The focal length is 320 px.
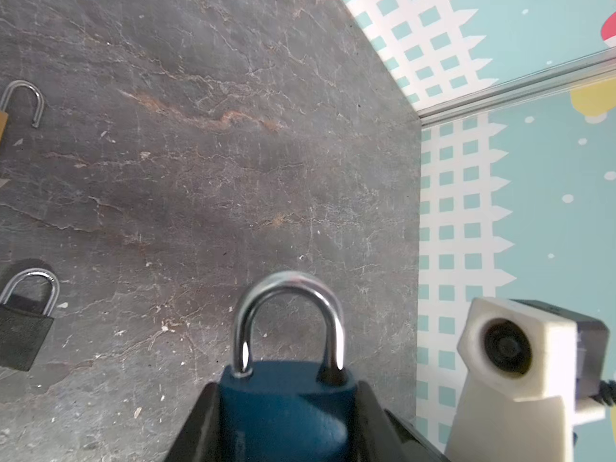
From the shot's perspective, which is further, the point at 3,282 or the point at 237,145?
the point at 237,145

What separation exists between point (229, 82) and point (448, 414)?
64.4 cm

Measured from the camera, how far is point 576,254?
0.580 m

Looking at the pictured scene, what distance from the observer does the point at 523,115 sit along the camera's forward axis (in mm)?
691

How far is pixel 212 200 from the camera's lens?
28.5 centimetres

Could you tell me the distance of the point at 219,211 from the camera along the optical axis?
29.0 cm

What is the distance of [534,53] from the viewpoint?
63.2cm

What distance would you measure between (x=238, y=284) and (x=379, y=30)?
0.545 metres

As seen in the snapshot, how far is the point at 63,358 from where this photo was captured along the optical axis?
0.618 ft

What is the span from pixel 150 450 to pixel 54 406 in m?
0.076

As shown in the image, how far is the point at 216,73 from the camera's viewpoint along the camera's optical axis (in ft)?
0.977

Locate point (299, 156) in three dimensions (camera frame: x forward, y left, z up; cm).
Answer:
(39.2, 1.1, 8.6)

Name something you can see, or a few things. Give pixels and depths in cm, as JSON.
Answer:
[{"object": "shackle", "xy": [289, 285], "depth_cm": 8.4}, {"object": "blue padlock", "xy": [283, 439], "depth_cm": 8.1}, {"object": "table", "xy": [214, 142], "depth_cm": 29.0}, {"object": "closed black padlock", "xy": [8, 336], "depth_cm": 16.0}]

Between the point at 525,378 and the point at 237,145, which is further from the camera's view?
the point at 237,145

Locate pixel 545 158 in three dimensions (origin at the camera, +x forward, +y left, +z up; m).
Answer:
(0.647, -0.447, 0.131)

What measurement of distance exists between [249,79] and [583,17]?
0.592 m

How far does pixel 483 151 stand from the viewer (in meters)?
0.721

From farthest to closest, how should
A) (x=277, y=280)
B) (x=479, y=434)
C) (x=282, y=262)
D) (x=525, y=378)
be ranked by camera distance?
(x=282, y=262)
(x=479, y=434)
(x=525, y=378)
(x=277, y=280)
